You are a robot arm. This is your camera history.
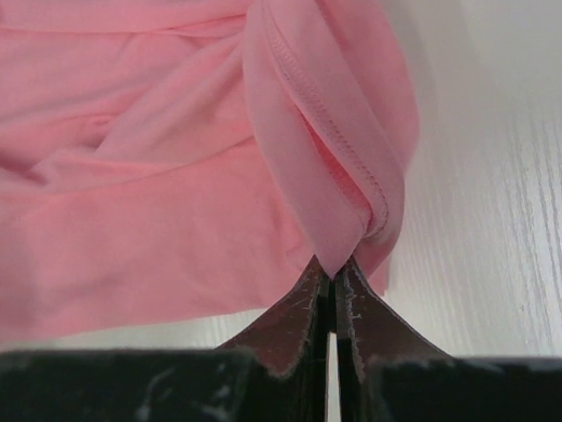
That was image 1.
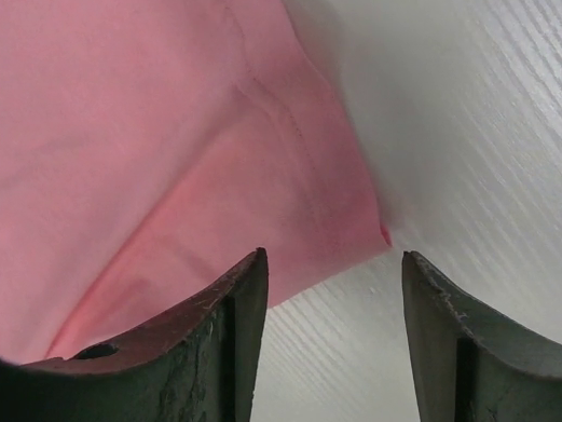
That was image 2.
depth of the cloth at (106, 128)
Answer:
~183 millimetres.
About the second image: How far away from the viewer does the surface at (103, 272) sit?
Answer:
~204 millimetres.
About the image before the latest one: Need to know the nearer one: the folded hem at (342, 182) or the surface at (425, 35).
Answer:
The folded hem at (342, 182).
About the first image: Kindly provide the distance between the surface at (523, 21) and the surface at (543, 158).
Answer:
~66 millimetres.
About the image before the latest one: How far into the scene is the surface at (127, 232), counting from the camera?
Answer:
~285 millimetres.
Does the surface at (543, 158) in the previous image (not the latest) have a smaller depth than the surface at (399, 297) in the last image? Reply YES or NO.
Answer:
NO.
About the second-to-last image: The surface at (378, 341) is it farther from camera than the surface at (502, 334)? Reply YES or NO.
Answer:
NO.
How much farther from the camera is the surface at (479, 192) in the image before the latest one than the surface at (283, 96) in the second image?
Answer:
61 millimetres.
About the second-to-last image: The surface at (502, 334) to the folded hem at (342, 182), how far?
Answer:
~129 millimetres.
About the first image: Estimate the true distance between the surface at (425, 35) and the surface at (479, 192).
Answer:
~83 millimetres.
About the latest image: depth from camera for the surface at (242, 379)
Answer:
~113 millimetres.
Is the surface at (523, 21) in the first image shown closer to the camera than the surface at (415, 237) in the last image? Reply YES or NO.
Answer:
NO.
